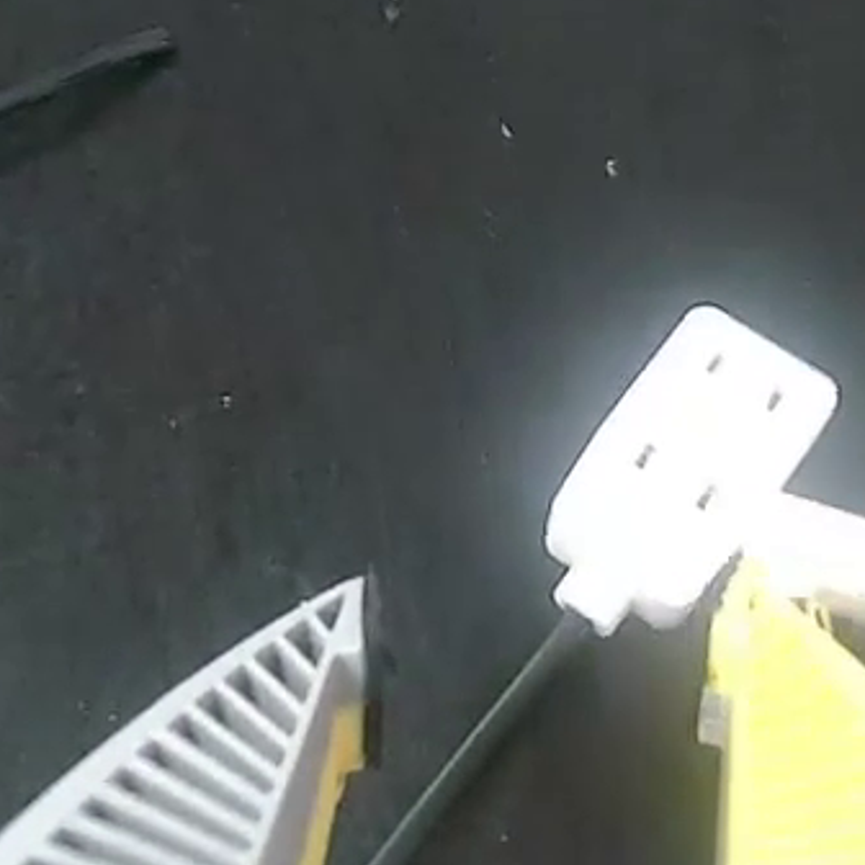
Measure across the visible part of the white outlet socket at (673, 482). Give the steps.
Physical span ≈ 5.8 cm
Endpoints: (582, 616), (771, 339)
Span in the image = √((771 - 582)² + (616 - 339)²) = 335 px
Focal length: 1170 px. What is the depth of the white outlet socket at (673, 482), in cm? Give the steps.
Depth = focal length × physical span / span in the image = 1170 × 5.8 / 335 = 20.3 cm
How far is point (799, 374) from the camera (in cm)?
19.9
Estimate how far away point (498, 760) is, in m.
0.188
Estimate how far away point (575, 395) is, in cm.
21.8
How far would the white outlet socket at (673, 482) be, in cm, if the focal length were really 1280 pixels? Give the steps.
Depth = focal length × physical span / span in the image = 1280 × 5.8 / 335 = 22.2 cm
